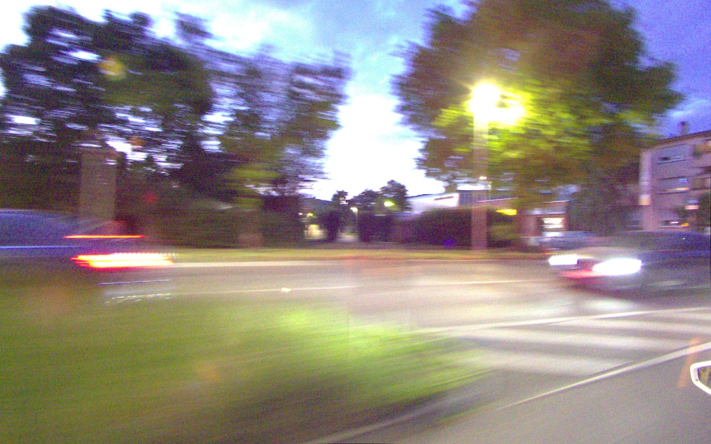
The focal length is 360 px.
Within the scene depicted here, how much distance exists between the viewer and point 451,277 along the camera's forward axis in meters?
9.51

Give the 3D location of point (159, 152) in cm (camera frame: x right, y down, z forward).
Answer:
(-1268, -440, 2322)

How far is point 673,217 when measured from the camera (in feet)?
116

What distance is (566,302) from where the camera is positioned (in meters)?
6.90

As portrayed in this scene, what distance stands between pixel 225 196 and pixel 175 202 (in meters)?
2.38

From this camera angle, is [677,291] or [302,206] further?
[302,206]

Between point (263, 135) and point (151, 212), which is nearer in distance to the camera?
point (263, 135)

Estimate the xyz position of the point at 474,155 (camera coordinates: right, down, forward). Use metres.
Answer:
(4.87, -2.81, 15.31)

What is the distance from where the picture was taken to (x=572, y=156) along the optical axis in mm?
14217

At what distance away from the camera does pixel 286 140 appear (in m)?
12.0

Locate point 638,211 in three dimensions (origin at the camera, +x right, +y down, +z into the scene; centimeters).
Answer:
(2971, -134, 3866)

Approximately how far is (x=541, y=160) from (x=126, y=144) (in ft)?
82.1

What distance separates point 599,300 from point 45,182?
25.2 metres

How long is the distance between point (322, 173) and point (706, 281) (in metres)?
15.5

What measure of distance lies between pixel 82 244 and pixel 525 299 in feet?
23.4

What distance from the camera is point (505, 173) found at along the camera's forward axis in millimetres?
15096

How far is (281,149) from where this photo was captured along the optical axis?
12.0m

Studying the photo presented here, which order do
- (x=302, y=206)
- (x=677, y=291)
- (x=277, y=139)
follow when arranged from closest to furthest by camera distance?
(x=677, y=291), (x=277, y=139), (x=302, y=206)

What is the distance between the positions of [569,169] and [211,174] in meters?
17.0

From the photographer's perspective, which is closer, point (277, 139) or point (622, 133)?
point (277, 139)

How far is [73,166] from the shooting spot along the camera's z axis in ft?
67.6

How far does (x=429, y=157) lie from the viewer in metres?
16.5

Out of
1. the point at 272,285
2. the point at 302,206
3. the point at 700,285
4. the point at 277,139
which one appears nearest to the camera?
the point at 272,285
